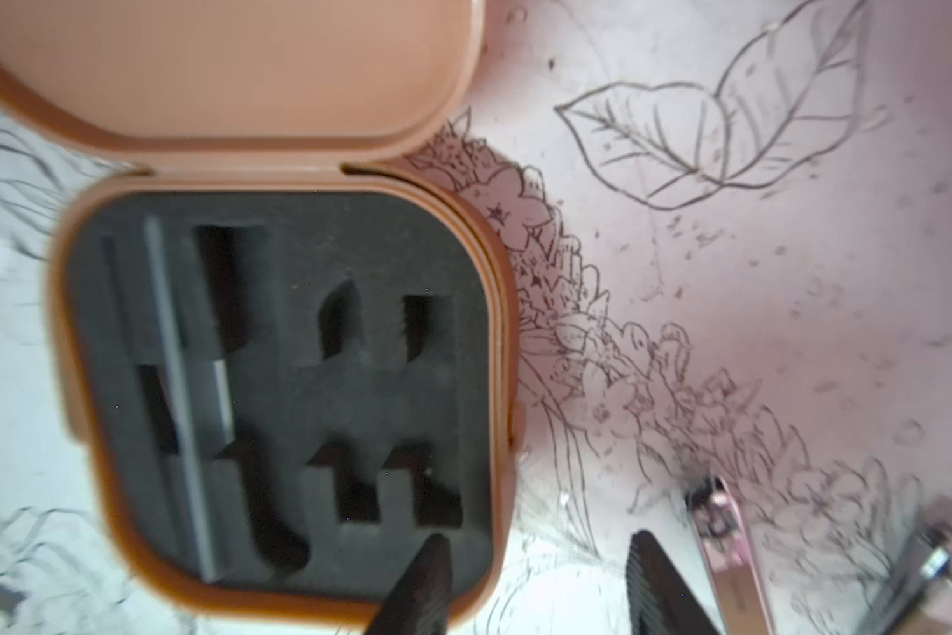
In this photo, which edge of the metal nail clipper at (711, 505) faces toward the silver nail clipper at (940, 582): right or left? Format: JSON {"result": "right"}
Which half of the photo could you skip when looking for the silver nail clipper at (940, 582), left or right? Format: JSON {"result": "left"}
